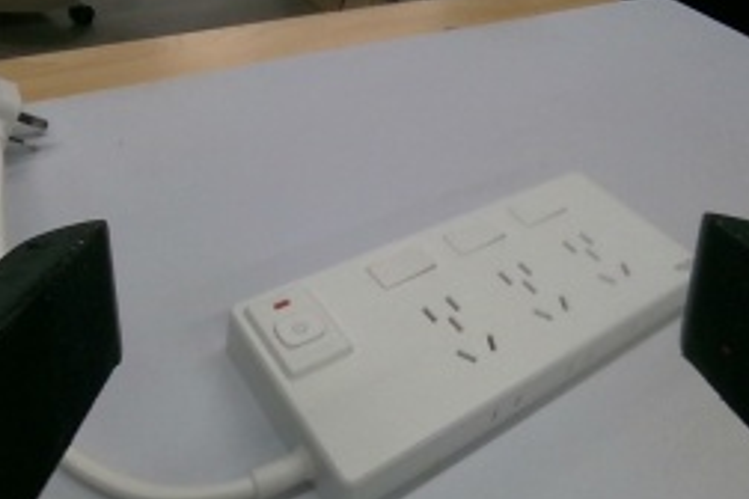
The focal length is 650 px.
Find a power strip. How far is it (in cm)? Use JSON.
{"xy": [396, 354], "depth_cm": 24.7}
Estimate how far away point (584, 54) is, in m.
0.533
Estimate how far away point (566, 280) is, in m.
0.289
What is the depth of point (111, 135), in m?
0.373
